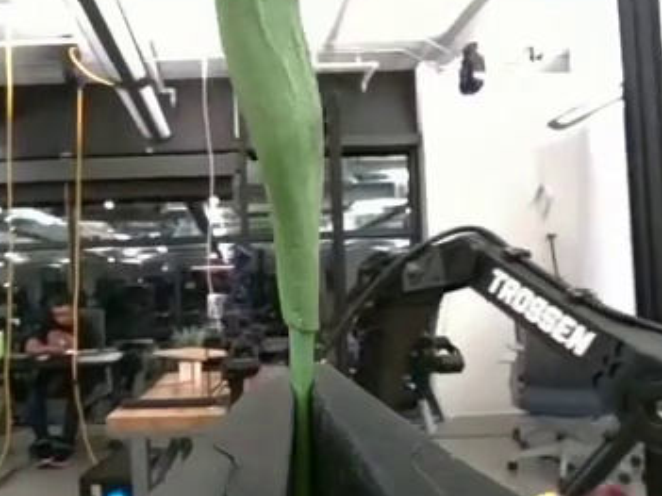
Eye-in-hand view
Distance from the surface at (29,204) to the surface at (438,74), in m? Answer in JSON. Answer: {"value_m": 3.245}
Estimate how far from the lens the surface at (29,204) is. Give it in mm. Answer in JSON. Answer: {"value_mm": 4275}
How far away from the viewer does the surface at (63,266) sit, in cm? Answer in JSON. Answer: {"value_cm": 425.3}
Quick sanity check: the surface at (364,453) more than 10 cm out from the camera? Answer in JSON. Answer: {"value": false}
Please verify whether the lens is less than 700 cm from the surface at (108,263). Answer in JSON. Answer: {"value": true}
